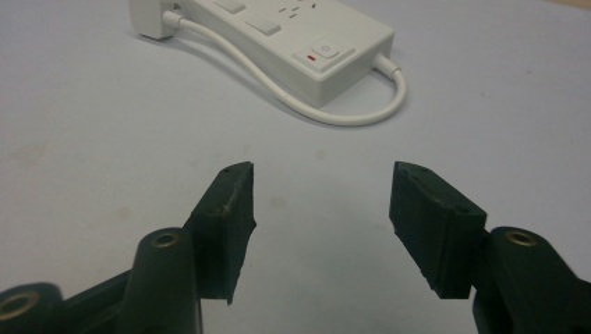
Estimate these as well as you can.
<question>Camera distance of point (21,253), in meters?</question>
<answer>Somewhere near 0.157 meters.</answer>
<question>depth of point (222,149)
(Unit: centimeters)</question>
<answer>19.7 centimeters, roughly.</answer>
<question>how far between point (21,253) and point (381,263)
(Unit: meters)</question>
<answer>About 0.186 meters, straight-line.</answer>
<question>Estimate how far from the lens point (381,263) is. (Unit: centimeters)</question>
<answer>Somewhere near 15.3 centimeters.</answer>
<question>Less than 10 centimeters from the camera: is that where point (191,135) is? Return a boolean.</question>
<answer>False</answer>
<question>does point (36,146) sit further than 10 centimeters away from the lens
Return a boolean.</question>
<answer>True</answer>
